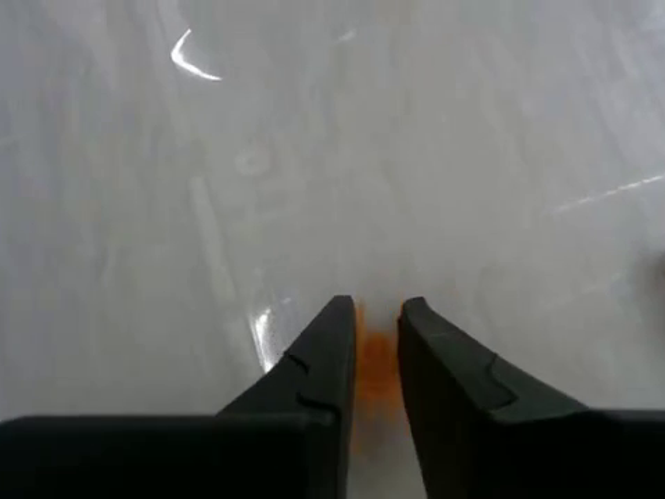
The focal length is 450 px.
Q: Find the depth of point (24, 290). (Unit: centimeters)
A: 10.7cm
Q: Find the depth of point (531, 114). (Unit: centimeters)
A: 11.7cm
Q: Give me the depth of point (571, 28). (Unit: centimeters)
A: 12.4cm
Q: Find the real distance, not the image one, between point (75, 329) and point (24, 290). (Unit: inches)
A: 0.6in
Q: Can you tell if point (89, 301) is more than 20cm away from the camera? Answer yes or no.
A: no
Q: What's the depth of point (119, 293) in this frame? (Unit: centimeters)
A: 10.7cm
